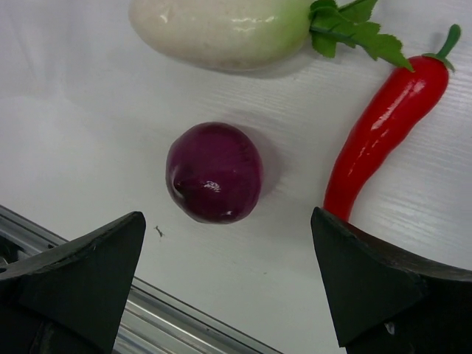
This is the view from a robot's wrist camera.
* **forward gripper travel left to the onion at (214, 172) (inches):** 1.7
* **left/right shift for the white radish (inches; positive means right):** -0.1
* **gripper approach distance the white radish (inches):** 3.7
